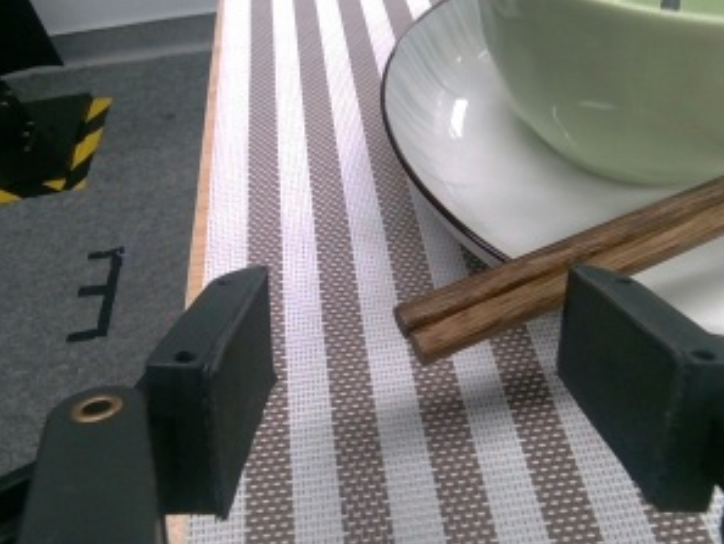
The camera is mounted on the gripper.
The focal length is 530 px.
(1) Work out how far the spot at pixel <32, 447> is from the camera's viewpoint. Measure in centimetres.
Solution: 76.6 cm, roughly.
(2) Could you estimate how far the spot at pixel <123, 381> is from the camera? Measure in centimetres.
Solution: About 82.2 cm.
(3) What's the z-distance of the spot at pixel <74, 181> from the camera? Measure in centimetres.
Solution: The depth is 111.8 cm.
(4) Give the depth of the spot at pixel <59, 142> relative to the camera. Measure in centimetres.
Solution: I'd say 117.5 cm.
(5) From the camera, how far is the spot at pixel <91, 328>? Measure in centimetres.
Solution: 88.8 cm from the camera.
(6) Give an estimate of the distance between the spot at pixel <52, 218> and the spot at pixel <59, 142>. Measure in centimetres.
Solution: The distance is about 22.4 cm.
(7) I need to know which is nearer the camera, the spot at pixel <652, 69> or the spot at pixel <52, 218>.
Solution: The spot at pixel <652, 69> is in front.
